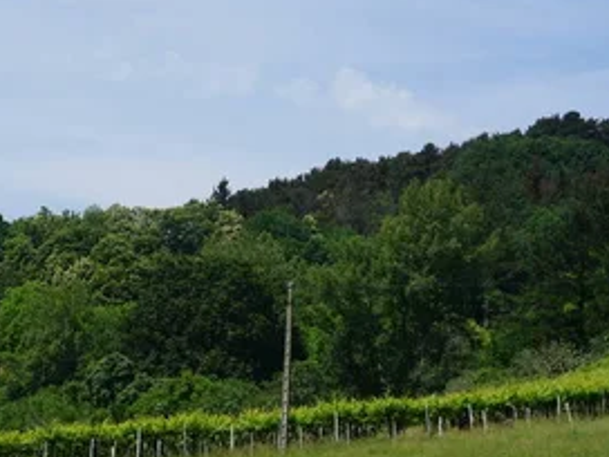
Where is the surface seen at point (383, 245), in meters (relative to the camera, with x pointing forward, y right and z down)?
(77.63, 4.83, 1.03)

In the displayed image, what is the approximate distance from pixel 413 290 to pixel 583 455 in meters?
41.2

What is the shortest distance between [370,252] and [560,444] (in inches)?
1615

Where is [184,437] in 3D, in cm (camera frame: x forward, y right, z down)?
(4782, -456, 796)

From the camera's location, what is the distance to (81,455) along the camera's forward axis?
47.8 metres

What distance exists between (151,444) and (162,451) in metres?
0.54

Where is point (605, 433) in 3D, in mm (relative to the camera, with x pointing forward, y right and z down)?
(38460, 8979, 6128)

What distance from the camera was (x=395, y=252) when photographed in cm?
7755

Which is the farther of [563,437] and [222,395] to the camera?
[222,395]

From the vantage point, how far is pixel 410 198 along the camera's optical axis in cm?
7836

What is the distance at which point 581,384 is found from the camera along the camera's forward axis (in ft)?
164

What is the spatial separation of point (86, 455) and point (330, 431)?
9.61 metres

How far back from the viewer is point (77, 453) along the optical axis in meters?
47.8

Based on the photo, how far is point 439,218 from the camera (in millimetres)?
77921

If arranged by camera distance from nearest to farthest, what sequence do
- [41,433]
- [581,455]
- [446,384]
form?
[581,455] → [41,433] → [446,384]

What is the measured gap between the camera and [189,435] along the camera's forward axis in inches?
1914

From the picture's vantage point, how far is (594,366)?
205 ft

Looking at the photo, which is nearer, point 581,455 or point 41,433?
point 581,455

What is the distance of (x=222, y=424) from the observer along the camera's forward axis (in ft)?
159

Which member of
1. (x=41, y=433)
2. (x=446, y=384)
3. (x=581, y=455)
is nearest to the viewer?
(x=581, y=455)

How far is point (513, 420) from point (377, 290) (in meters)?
30.1

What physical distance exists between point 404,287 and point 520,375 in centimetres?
989

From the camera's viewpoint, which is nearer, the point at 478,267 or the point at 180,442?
the point at 180,442
